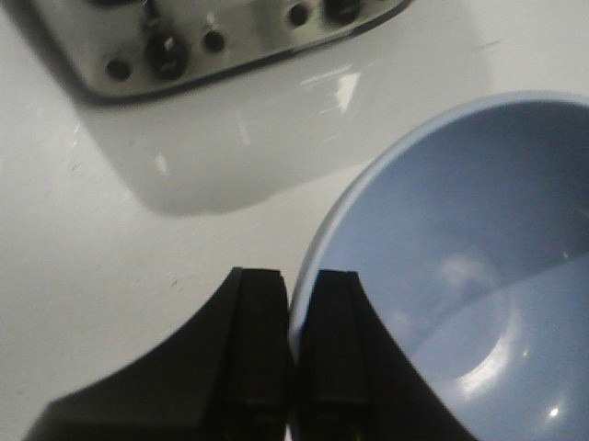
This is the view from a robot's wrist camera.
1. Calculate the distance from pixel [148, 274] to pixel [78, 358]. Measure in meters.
A straight line from pixel [148, 274] to pixel [78, 358] would be 0.064 meters long.
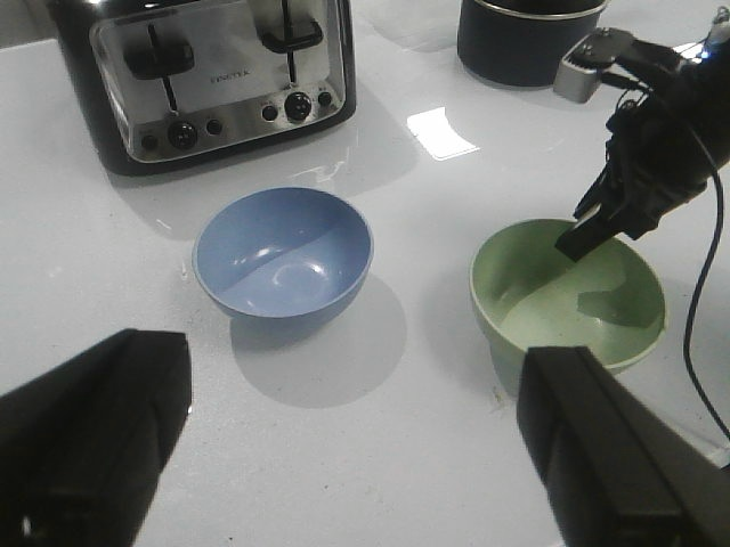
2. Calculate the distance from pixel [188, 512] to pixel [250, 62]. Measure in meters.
A straight line from pixel [188, 512] to pixel [250, 62] would be 0.375 meters long.
